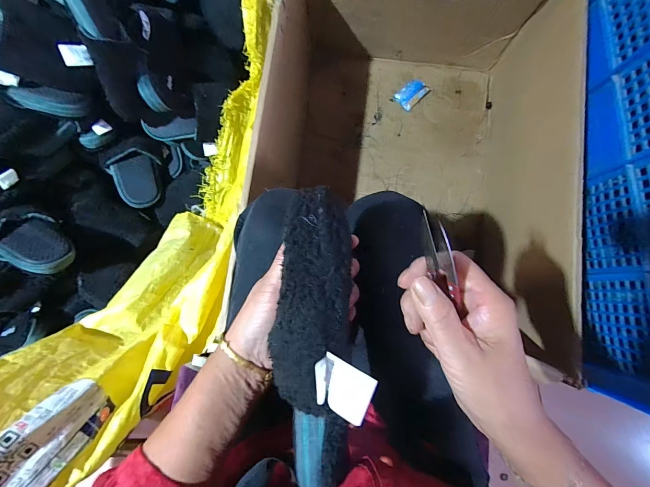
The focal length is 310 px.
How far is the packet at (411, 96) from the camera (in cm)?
78.1
